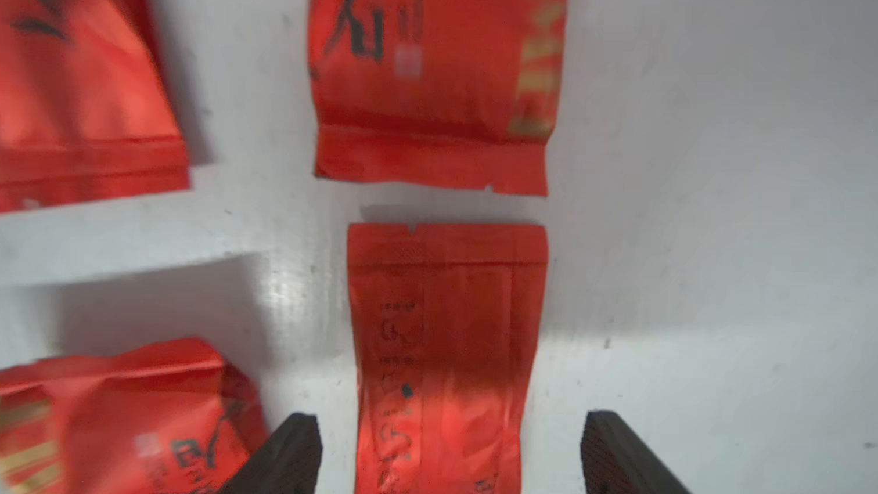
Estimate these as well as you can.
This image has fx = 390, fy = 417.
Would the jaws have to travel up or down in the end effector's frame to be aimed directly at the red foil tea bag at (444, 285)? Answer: Up.
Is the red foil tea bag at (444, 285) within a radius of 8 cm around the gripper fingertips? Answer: Yes.
